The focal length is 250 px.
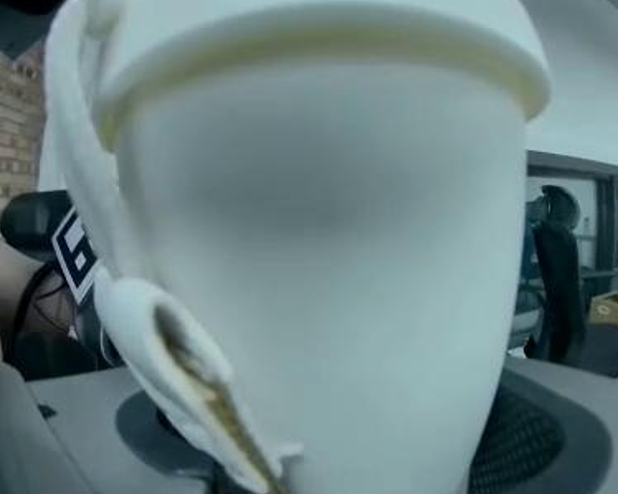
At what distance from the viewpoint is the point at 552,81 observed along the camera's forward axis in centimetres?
81.8

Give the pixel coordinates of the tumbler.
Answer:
(324, 215)

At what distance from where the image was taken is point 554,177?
1.173 m

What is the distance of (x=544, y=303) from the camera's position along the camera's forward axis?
2.477ft

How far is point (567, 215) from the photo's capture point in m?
0.577
